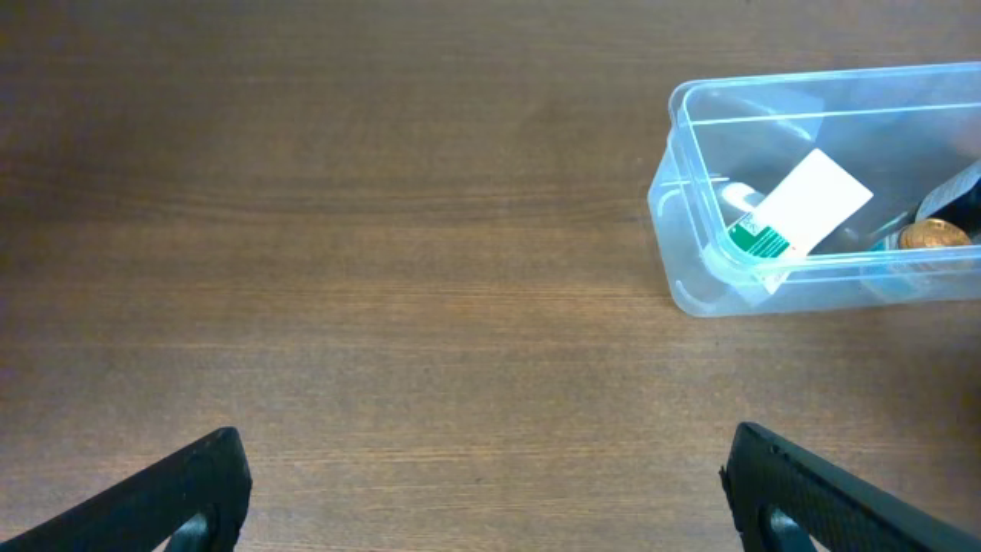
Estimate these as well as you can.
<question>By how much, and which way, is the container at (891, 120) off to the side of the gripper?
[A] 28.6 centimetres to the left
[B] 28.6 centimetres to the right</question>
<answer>B</answer>
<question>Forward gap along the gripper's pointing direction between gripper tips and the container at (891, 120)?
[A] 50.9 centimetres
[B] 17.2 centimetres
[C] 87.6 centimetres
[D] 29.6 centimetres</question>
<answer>D</answer>
